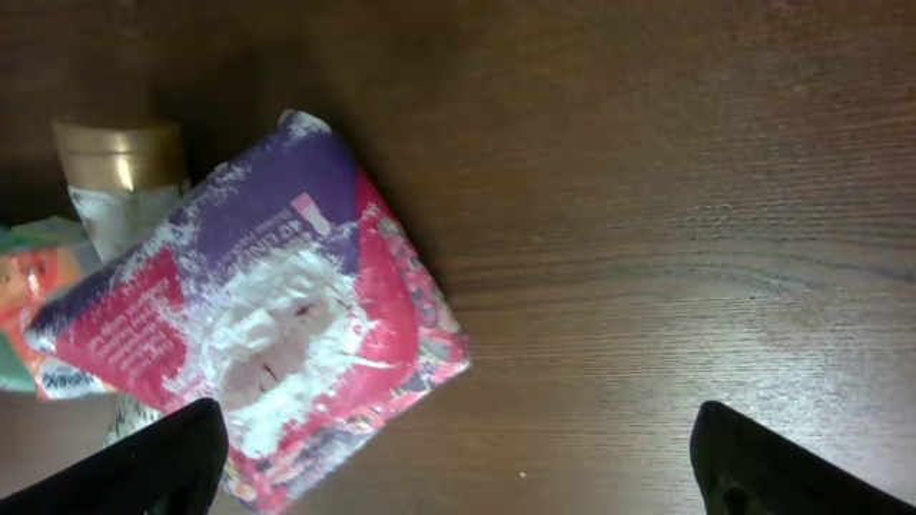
Side offset from my fingertips to the purple-red pack at <272, 309> in centimeters? Answer in a sentence.
Answer: Seen from the wrist camera, the purple-red pack at <272, 309> is offset from the fingertips by 7.0 cm left.
Tell me the along-axis distance from the gripper's tips to the purple-red pack at <272, 309>. Measure in centimeters. Answer in a sentence.
Answer: Along the gripper's pointing direction, the purple-red pack at <272, 309> lies ahead of the fingertips by 8.1 cm.
